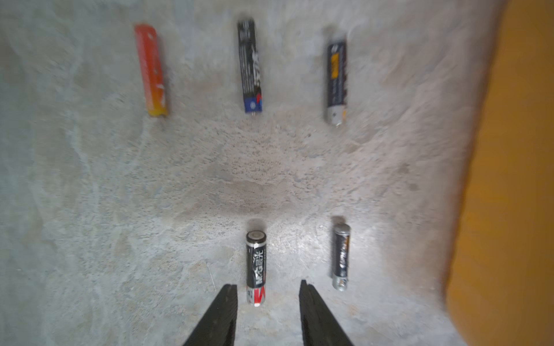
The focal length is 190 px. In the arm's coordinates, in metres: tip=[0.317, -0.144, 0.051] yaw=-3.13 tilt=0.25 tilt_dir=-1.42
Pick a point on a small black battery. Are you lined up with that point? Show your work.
Small black battery: pixel (256, 254)
Spot straight below the gripper: (272, 245)
Offset right in the image: about -0.010 m
Offset up in the image: about 0.001 m
Image right, in the arm's axes = (cos(yaw), sin(yaw)) = (cos(-3.13), sin(-3.13)) = (-1.000, -0.012)
Image up, in the arm's axes = (-sin(yaw), cos(yaw)) = (0.012, -1.000)
Move = offset right * image right + offset up * image up = -0.010 * (-1.000, -0.012) + 0.001 * (0.012, -1.000) = (0.010, -0.001) m
New position = tip + move = (0.317, -0.144) + (0.010, -0.001) = (0.327, -0.145) m
Length of the move = sqrt(0.010^2 + (-0.001)^2) = 0.010 m
Lined up (within 0.02 m)? 0.010 < 0.02, so yes
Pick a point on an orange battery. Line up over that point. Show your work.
Orange battery: pixel (145, 33)
Spot straight below the gripper: (272, 245)
Offset right in the image: about -0.067 m
Offset up in the image: about 0.119 m
Image right, in the arm's axes = (cos(yaw), sin(yaw)) = (cos(-3.13), sin(-3.13)) = (-1.000, -0.012)
Image up, in the arm's axes = (-sin(yaw), cos(yaw)) = (0.012, -1.000)
Move = offset right * image right + offset up * image up = -0.067 * (-1.000, -0.012) + 0.119 * (0.012, -1.000) = (0.068, -0.118) m
New position = tip + move = (0.317, -0.144) + (0.068, -0.118) = (0.385, -0.262) m
Length of the move = sqrt(0.068^2 + (-0.118)^2) = 0.136 m
Lined up already (within 0.02 m)? 0.136 >= 0.02, so no
